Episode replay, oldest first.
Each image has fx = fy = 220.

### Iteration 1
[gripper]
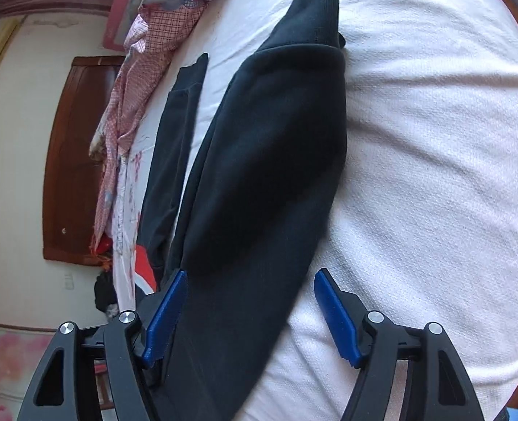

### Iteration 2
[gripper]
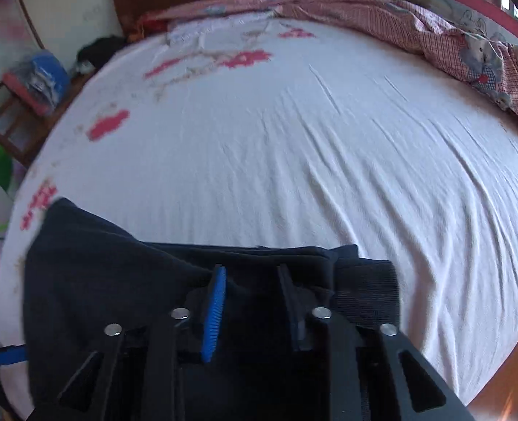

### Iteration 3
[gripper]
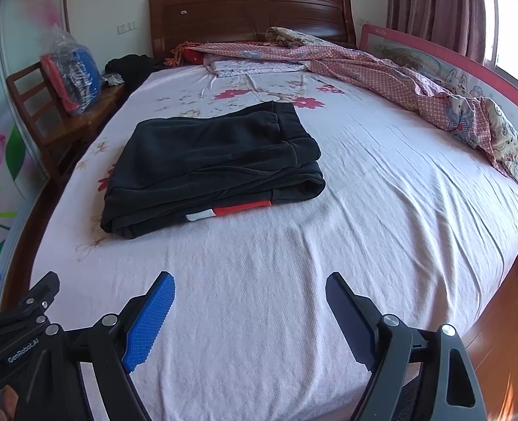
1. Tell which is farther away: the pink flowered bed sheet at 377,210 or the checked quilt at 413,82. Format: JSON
{"estimate": "checked quilt"}
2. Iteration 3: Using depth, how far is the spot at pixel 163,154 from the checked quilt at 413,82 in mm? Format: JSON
{"estimate_mm": 871}
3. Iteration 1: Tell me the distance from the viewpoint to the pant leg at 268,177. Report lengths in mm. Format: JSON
{"estimate_mm": 120}
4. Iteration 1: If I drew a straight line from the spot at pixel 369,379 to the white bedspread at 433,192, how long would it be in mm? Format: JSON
{"estimate_mm": 78}
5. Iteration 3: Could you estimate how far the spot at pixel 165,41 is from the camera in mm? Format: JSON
{"estimate_mm": 1253}
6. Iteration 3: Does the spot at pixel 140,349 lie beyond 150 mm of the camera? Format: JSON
{"estimate": false}
